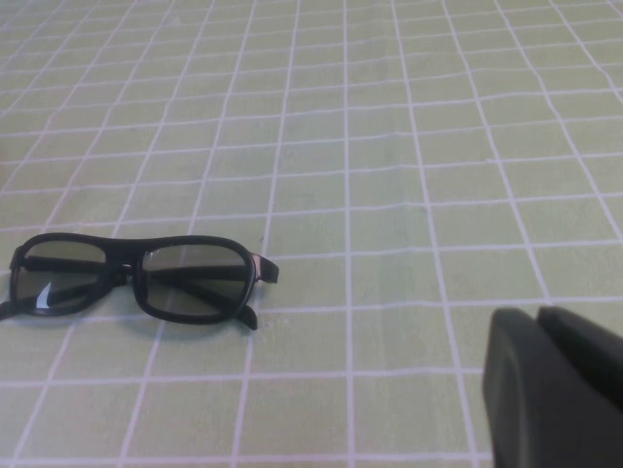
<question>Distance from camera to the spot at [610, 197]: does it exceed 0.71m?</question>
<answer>nope</answer>
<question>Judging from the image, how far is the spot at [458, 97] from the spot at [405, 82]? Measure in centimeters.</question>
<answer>Roughly 4.9cm.</answer>
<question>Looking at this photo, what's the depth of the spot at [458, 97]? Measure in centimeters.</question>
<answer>The depth is 45.1cm.</answer>
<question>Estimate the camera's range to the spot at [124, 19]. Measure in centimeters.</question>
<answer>It's 63.7cm away.</answer>
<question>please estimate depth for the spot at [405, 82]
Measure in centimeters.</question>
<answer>Around 47.8cm.</answer>
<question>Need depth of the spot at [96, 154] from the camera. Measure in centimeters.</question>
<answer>I'd say 44.4cm.</answer>
